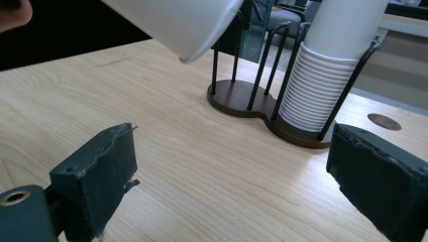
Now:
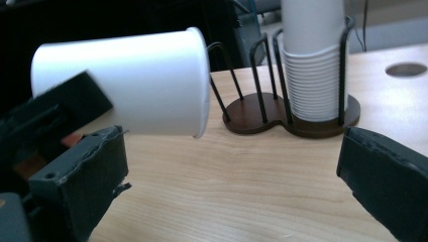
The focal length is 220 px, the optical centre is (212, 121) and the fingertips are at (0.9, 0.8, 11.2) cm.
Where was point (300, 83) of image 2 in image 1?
[302, 82]
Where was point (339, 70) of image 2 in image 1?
[345, 85]
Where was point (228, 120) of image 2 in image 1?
[213, 93]
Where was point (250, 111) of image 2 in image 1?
[237, 94]
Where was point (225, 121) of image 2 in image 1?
[209, 93]
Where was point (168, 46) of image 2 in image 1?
out of view
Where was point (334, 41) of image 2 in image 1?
[355, 56]
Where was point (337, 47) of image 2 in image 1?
[356, 62]
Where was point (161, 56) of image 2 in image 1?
out of view
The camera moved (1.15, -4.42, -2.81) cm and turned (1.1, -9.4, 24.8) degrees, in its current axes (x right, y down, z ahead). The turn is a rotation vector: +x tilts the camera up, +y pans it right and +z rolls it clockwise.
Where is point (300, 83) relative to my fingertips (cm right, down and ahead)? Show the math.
Match in image 1: (302, 82)
Lens distortion: small
Corrected for the turn = (302, 82) rotated by (-1.1, 9.4, -24.8) degrees = (319, 39)
Disparity in y = 39 - 83 = -44 px
Pixels from centre = 39 - 121 = -82 px
Depth = (focal length · move down - pixels from centre · move ahead) / disparity = (220 · (-4.42) - (-82) · (-2.81)) / (-44) = (-972.4 - 230.42) / (-44) = -1202.82 / (-44) = 27.3 cm
Right of the camera = (x - centre x) · depth / focal length = (300 - 212) · 27.3 / 220 = 10.9 cm
Down from the camera = (y - centre y) · depth / focal length = (83 - 121) · 27.3 / 220 = -4.7 cm
Offset = (right, down, depth) - fingertips = (10.9, -4.7, 27.3) - (0.9, 0.8, 11.2) = (10.0, -5.5, 16.1) cm
Between the fingers? no
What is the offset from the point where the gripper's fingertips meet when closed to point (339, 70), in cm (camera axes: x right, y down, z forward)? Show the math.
Match in image 1: (345, 85)
Lens distortion: small
Corrected for the turn = (345, 85) rotated by (-1.1, 9.4, -24.8) degrees = (367, 19)
Disparity in y = 19 - 70 = -51 px
Pixels from centre = 19 - 121 = -102 px
Depth = (focal length · move down - pixels from centre · move ahead) / disparity = (220 · (-4.42) - (-102) · (-2.81)) / (-51) = (-972.4 - 286.62) / (-51) = -1259.02 / (-51) = 24.7 cm
Right of the camera ≈ 14.4 cm
Down from the camera ≈ -5.8 cm
Offset = (right, down, depth) - fingertips = (14.4, -5.8, 24.7) - (0.9, 0.8, 11.2) = (13.5, -6.6, 13.5) cm
Between the fingers? no
